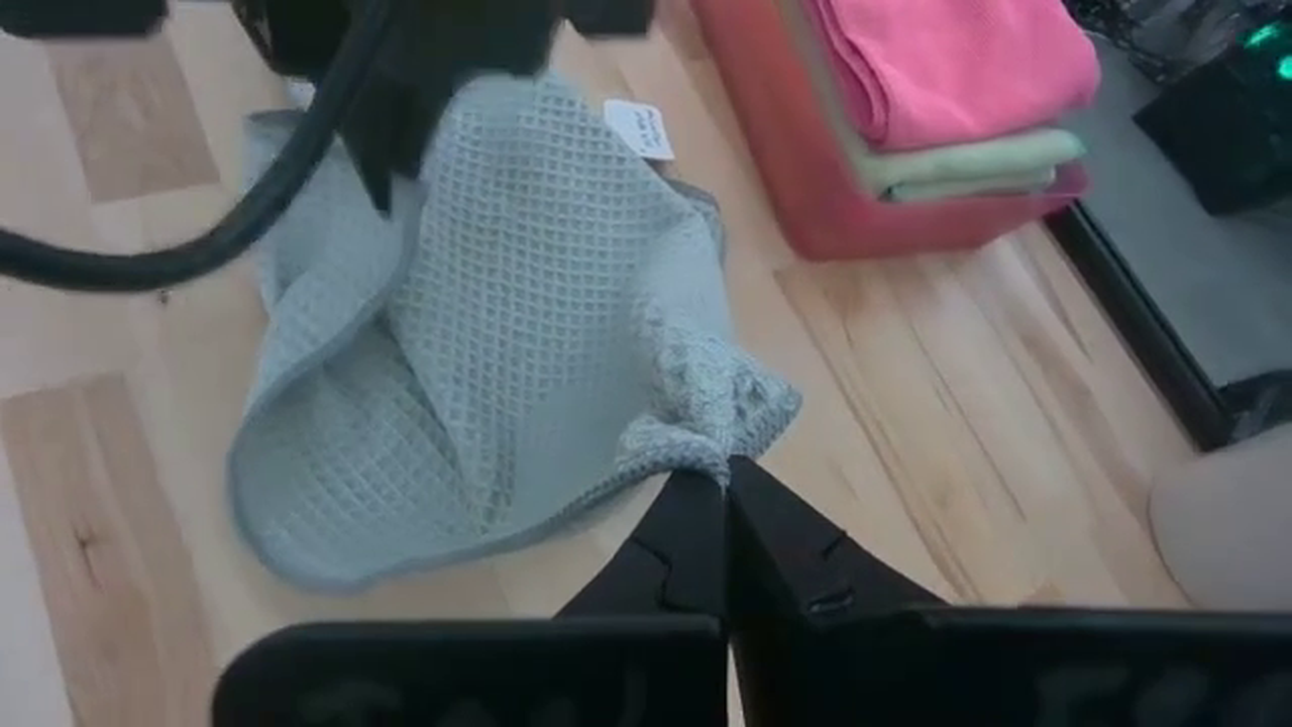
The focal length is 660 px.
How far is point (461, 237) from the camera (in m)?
0.267
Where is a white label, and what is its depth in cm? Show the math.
Position in the image: (642, 128)
Opposite edges: (618, 100), (671, 158)
Size in the image = sqrt((671 - 618)**2 + (158 - 100)**2) = 79 px
Actual size ~ 4.7 cm
Depth = focal length * actual size / size in the image = 660 * 4.7 / 79 = 39.3 cm
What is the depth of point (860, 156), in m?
0.336
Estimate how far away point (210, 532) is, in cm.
23.5
